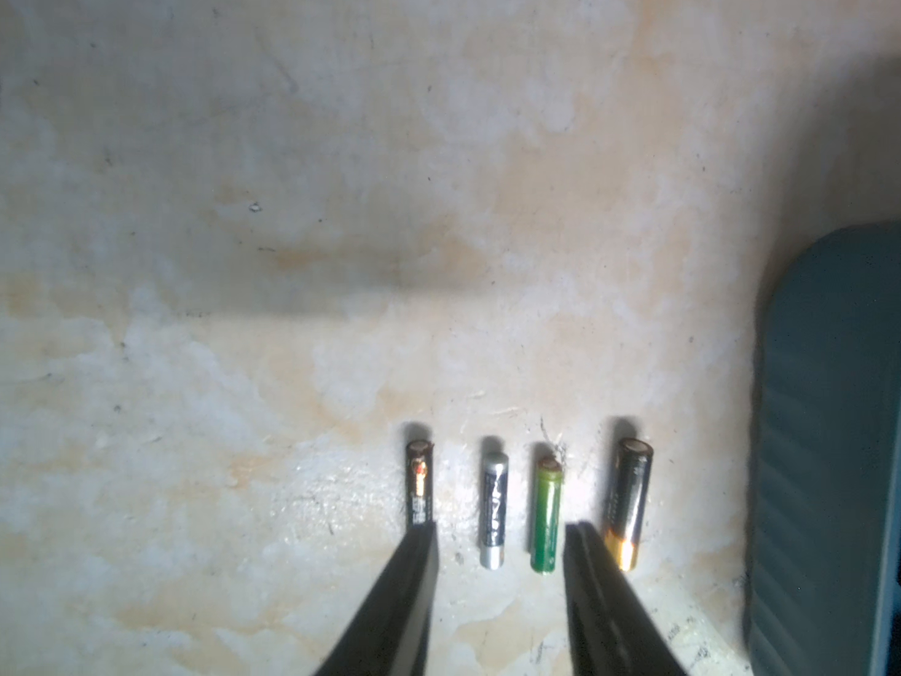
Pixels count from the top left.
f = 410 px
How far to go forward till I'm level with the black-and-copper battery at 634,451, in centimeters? The black-and-copper battery at 634,451: 5.9 cm.
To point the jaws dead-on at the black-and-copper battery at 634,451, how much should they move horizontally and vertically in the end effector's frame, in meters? Shift 0.049 m right and 0.033 m down.
